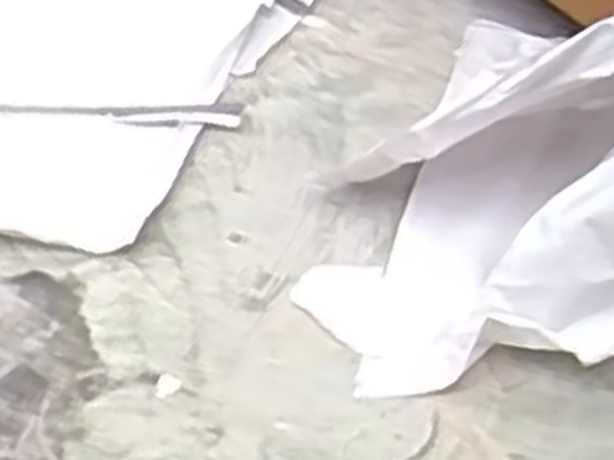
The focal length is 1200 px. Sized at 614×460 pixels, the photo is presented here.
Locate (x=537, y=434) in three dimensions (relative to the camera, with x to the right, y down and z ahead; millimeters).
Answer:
(130, 115, 663)

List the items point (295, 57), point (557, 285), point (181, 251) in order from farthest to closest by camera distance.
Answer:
point (295, 57) > point (181, 251) > point (557, 285)

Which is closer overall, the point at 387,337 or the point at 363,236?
the point at 387,337

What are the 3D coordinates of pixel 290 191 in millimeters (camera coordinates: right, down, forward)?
(-11, -26, 827)

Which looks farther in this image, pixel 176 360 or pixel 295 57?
pixel 295 57

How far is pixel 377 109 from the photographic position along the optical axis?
0.924 m

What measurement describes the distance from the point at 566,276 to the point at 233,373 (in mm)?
203

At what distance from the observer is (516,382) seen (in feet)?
2.295

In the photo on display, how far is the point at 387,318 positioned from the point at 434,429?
0.275 feet

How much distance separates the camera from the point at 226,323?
733mm

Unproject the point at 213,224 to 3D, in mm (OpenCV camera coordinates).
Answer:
(-61, -3, 796)

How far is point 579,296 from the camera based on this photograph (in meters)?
0.686

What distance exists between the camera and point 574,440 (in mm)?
660

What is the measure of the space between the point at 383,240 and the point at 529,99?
0.137 metres

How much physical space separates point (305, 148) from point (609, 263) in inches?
10.55

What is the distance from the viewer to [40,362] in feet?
2.301

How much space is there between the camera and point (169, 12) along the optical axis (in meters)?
1.078

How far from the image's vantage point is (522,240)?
0.702 m

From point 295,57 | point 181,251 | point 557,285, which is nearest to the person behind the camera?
point 557,285

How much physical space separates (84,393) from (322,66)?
0.390 metres

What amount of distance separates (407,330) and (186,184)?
205 millimetres

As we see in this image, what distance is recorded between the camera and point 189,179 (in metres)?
0.833
